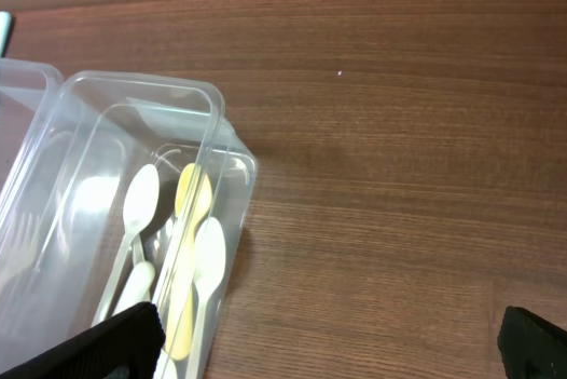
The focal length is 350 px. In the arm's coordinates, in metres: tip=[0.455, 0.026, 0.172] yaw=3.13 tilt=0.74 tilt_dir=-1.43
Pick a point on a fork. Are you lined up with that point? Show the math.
Fork: at (15, 257)
Where the gripper would land, going straight down: (362, 308)
Error right in the image: about -0.246 m
Error up in the image: about 0.032 m
Image right, in the arm's axes = (cos(yaw), sin(yaw)) = (cos(3.13), sin(3.13)) = (-1.000, 0.012)
Image up, in the arm's axes = (-sin(yaw), cos(yaw)) = (-0.012, -1.000)
Move = error right * image right + error up * image up = -0.246 * (-1.000, 0.012) + 0.032 * (-0.012, -1.000) = (0.246, -0.035) m
Target = tip + move = (0.455, 0.026) + (0.246, -0.035) = (0.701, -0.009) m
Length of the move = sqrt(0.246^2 + (-0.035)^2) = 0.248 m
Lined up (within 0.02 m)? 0.248 >= 0.02, so no
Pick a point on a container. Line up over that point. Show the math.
Container: at (128, 120)
Where the gripper would land, going straight down: (362, 308)
Error right in the image: about -0.194 m
Error up in the image: about 0.150 m
Image right, in the arm's axes = (cos(yaw), sin(yaw)) = (cos(3.13), sin(3.13)) = (-1.000, 0.012)
Image up, in the arm's axes = (-sin(yaw), cos(yaw)) = (-0.012, -1.000)
Move = error right * image right + error up * image up = -0.194 * (-1.000, 0.012) + 0.150 * (-0.012, -1.000) = (0.192, -0.152) m
Target = tip + move = (0.455, 0.026) + (0.192, -0.152) = (0.647, -0.126) m
Length of the move = sqrt(0.192^2 + (-0.152)^2) = 0.245 m
Lined up to begin with (within 0.02 m)? 0.245 >= 0.02, so no
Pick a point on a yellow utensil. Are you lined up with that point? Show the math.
Yellow utensil: at (180, 311)
Where the gripper would land, going straight down: (362, 308)
Error right in the image: about -0.143 m
Error up in the image: about -0.005 m
Image right, in the arm's axes = (cos(yaw), sin(yaw)) = (cos(3.13), sin(3.13)) = (-1.000, 0.012)
Image up, in the arm's axes = (-sin(yaw), cos(yaw)) = (-0.012, -1.000)
Move = error right * image right + error up * image up = -0.143 * (-1.000, 0.012) + (-0.005) * (-0.012, -1.000) = (0.143, 0.003) m
Target = tip + move = (0.455, 0.026) + (0.143, 0.003) = (0.598, 0.029) m
Length of the move = sqrt(0.143^2 + 0.003^2) = 0.143 m
Lined up (within 0.02 m)? 0.143 >= 0.02, so no
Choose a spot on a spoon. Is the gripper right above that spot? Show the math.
Spoon: at (144, 187)
Where the gripper would land, going straight down: (362, 308)
Error right in the image: about -0.187 m
Error up in the image: about 0.098 m
Image right, in the arm's axes = (cos(yaw), sin(yaw)) = (cos(3.13), sin(3.13)) = (-1.000, 0.012)
Image up, in the arm's axes = (-sin(yaw), cos(yaw)) = (-0.012, -1.000)
Move = error right * image right + error up * image up = -0.187 * (-1.000, 0.012) + 0.098 * (-0.012, -1.000) = (0.186, -0.100) m
Target = tip + move = (0.455, 0.026) + (0.186, -0.100) = (0.641, -0.074) m
Length of the move = sqrt(0.186^2 + (-0.100)^2) = 0.211 m
Lined up (within 0.02 m)? 0.211 >= 0.02, so no
